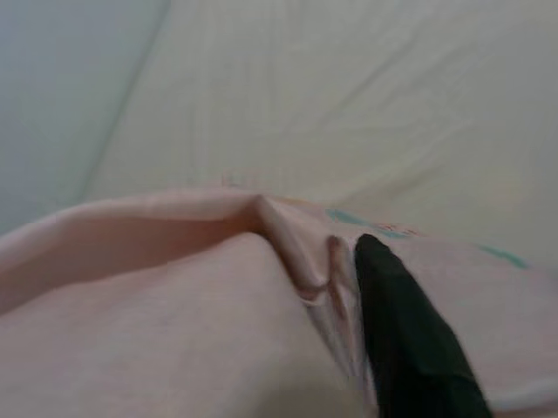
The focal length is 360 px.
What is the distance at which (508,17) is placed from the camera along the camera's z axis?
37.5 centimetres

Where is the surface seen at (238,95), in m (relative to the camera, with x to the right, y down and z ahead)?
(-0.073, -0.187, 0.590)

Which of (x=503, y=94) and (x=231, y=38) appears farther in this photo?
(x=231, y=38)

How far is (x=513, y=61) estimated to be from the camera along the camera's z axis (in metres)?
0.36

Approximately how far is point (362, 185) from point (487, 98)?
5.99 inches

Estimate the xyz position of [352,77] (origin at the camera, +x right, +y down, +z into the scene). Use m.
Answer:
(0.092, -0.171, 0.465)

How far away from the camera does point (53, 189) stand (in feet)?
2.25

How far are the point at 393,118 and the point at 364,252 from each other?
0.36 meters

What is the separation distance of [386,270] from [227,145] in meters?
0.51

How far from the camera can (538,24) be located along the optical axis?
0.36m

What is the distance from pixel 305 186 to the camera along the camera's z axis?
0.45 m

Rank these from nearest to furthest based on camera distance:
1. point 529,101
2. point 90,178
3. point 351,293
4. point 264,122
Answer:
point 351,293
point 529,101
point 264,122
point 90,178

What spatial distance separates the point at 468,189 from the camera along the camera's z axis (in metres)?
0.34

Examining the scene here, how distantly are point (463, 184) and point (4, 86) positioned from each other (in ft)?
2.38

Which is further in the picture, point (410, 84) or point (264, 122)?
point (264, 122)

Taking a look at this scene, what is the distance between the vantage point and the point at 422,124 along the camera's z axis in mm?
388

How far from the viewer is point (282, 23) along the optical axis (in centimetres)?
59.1

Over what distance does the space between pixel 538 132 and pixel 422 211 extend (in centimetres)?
12.3

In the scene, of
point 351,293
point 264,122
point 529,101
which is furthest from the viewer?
point 264,122

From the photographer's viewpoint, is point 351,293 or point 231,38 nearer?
point 351,293

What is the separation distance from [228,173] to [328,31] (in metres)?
0.26

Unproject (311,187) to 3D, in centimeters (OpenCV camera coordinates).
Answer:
(3.6, -2.5, 44.2)

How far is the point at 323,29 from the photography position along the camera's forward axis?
529mm
